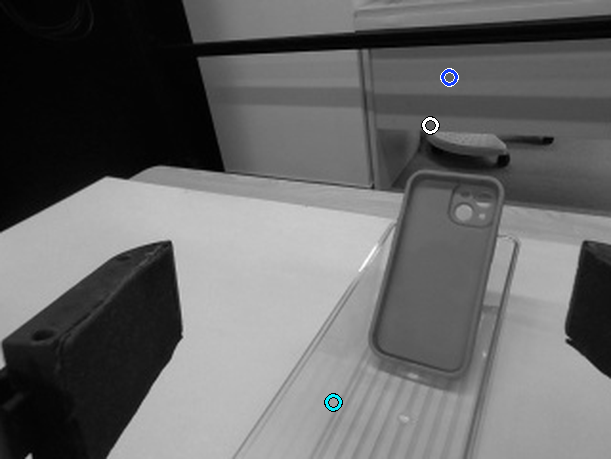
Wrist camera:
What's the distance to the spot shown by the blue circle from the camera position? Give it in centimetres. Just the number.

134.2

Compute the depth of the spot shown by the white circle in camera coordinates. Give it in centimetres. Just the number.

147.3

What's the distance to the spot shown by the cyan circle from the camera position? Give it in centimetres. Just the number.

29.2

